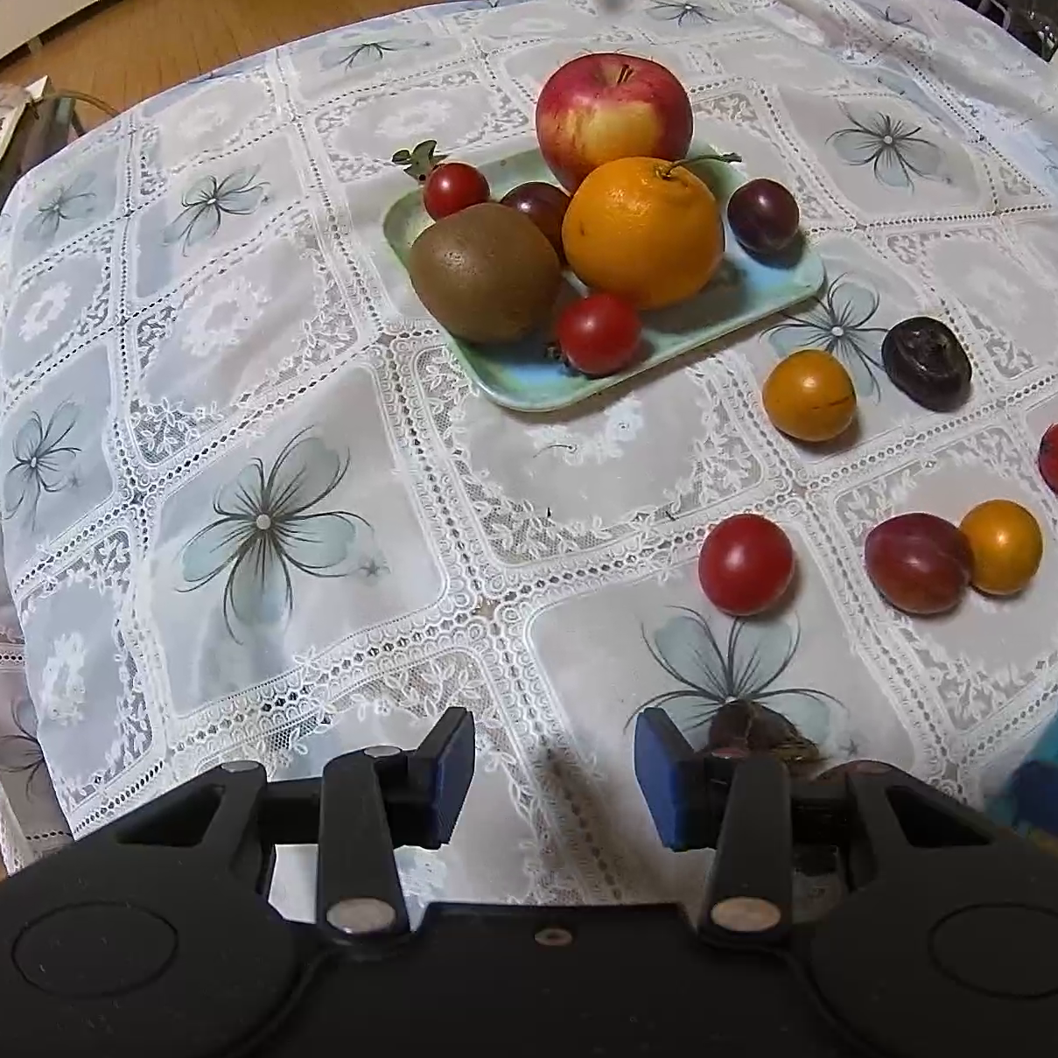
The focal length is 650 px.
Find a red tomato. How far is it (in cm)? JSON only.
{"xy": [747, 563], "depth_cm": 20.9}
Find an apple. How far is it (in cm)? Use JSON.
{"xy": [613, 110], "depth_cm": 22.7}
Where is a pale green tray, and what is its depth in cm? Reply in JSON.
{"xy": [533, 386], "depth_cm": 25.4}
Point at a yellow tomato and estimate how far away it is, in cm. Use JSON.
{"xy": [1001, 548], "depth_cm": 20.6}
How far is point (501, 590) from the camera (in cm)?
21.8
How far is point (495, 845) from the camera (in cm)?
18.8
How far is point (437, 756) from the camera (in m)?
0.111
